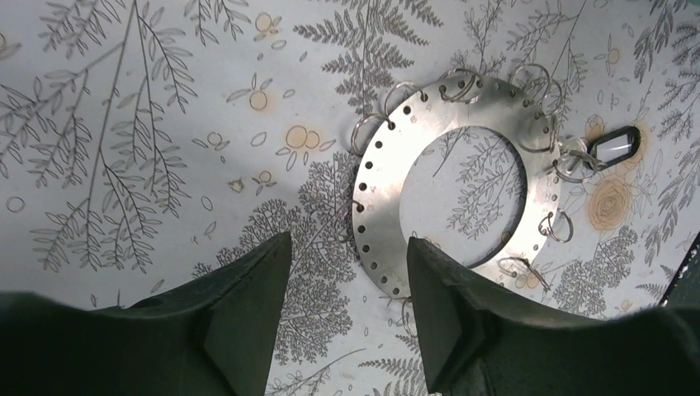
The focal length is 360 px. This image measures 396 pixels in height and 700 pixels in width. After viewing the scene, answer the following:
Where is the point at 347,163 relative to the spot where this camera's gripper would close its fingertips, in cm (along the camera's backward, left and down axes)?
(-3.4, 0.0, -3.8)

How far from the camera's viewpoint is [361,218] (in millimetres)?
187

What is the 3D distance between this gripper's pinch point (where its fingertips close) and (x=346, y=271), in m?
0.050

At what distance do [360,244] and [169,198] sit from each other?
95 millimetres

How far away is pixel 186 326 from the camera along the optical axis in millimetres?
62

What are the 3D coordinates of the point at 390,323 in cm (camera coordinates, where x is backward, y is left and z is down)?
(-21.2, -2.3, 7.3)

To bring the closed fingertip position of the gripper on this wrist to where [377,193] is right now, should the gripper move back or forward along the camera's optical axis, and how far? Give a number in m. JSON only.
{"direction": "forward", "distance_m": 0.037}

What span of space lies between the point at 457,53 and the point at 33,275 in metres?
0.226

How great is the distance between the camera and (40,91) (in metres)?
0.138

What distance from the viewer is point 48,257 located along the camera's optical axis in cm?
15.1

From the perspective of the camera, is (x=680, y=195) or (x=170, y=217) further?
(x=680, y=195)

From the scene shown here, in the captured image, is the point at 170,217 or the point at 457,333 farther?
the point at 170,217

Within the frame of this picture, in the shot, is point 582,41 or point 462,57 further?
point 582,41

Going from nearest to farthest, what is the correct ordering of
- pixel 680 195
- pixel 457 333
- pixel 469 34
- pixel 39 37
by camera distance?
pixel 457 333 < pixel 39 37 < pixel 469 34 < pixel 680 195

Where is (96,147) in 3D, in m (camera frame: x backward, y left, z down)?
(-0.148, 0.107, -0.023)

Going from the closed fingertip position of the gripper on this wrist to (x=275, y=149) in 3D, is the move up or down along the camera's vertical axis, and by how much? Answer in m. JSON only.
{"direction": "up", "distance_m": 0.044}

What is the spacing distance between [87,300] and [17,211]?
47 millimetres

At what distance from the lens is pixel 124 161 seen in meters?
0.152

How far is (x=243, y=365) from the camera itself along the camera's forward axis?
0.307 feet

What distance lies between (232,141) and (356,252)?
86mm

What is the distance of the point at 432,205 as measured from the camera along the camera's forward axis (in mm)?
204

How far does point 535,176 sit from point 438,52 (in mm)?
97

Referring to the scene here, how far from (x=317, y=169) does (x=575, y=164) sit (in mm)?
170

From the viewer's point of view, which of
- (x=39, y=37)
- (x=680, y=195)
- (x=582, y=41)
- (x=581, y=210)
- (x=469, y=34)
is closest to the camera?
(x=39, y=37)

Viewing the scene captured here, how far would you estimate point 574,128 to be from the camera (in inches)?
8.80

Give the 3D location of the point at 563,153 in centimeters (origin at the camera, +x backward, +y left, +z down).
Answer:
(-22.1, -13.3, -3.1)

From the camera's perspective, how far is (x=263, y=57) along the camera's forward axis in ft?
0.525
